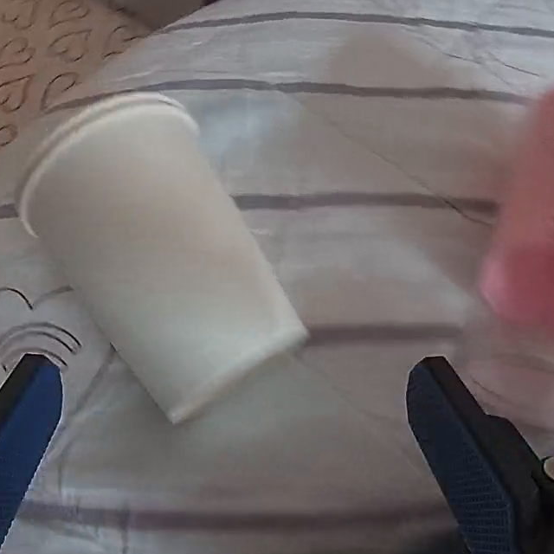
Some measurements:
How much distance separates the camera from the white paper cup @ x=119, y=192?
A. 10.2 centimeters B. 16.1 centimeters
B
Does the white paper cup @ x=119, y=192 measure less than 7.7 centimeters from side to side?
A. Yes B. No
A
